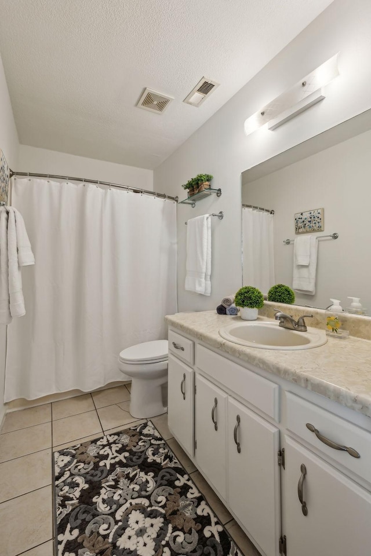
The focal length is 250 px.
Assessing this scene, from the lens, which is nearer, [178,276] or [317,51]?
[317,51]

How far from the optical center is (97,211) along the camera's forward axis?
230cm

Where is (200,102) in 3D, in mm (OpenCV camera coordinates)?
(119, -1362, 1941)

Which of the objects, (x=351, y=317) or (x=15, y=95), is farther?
(x=15, y=95)

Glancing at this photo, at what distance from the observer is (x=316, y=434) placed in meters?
0.70

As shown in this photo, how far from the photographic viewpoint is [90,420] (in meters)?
1.93

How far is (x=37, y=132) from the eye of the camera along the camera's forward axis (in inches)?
91.9

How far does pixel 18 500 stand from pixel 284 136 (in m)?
2.41

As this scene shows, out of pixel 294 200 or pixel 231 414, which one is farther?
pixel 294 200

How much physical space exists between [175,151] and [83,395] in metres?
2.61

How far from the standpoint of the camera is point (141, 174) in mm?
3193

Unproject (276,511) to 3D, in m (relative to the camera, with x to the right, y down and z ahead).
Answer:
(0.30, 0.77, 0.83)

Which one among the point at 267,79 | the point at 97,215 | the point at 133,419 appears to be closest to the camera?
the point at 267,79

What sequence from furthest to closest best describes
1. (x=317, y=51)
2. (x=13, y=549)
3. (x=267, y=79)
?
(x=267, y=79), (x=317, y=51), (x=13, y=549)

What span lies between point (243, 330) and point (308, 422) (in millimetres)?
680

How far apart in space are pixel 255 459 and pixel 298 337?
546mm

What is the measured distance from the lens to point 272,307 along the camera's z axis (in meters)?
1.57

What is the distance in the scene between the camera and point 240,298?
60.6 inches

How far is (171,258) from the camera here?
2.73 m

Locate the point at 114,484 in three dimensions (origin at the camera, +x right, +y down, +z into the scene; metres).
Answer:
(-0.38, 1.10, 1.33)

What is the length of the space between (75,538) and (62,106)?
105 inches

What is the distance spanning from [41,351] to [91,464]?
1026 millimetres

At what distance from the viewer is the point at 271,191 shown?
5.18 ft
